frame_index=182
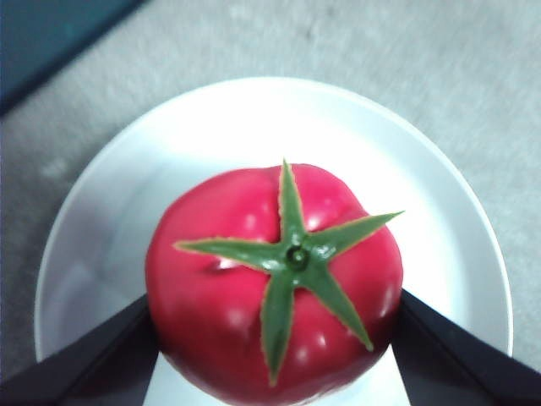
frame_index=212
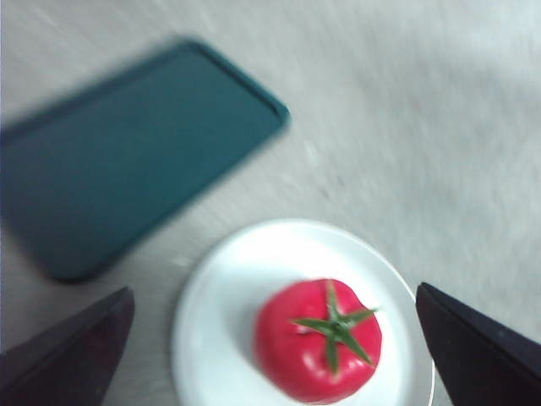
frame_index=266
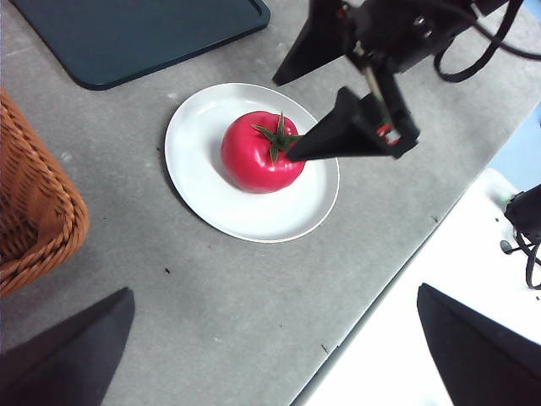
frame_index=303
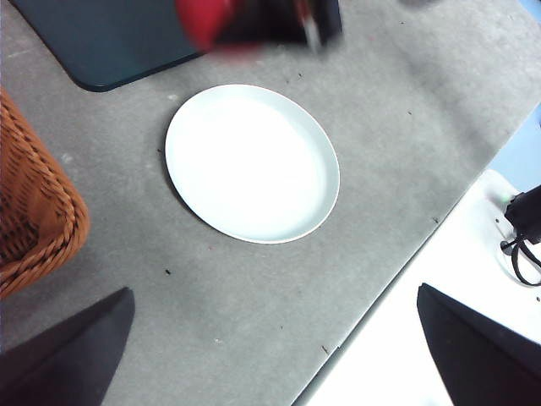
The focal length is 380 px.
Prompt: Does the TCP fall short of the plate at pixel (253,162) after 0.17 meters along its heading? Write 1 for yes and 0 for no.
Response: 1

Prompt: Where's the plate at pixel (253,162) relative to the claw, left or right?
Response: Left.

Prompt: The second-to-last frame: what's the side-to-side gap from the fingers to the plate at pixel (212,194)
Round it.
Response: 0.06 meters left.

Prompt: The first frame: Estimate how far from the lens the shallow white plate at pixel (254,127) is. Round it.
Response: Approx. 0.19 meters.

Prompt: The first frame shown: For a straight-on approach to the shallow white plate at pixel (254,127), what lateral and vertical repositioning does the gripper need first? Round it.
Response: 0.01 meters left / 0.04 meters up.

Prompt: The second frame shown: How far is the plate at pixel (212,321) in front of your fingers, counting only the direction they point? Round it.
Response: Approx. 0.13 meters.

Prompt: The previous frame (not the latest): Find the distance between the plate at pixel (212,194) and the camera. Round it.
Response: Approx. 0.38 meters.

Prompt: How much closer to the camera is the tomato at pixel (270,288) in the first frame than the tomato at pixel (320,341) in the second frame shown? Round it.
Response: 0.13 meters.

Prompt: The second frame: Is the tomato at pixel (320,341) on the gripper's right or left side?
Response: Right.

